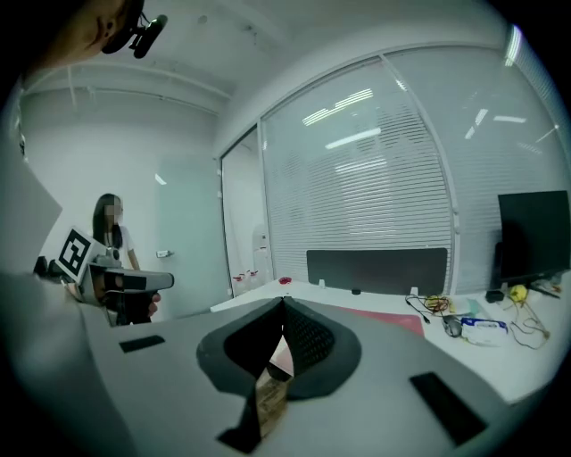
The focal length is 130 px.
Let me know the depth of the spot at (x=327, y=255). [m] 0.782 meters
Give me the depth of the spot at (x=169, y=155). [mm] 1274 millimeters
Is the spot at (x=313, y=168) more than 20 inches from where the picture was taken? Yep
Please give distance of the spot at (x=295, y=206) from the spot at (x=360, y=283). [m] 0.650 meters
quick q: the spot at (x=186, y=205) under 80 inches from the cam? Yep
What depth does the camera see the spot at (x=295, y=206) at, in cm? 95.9 centimeters
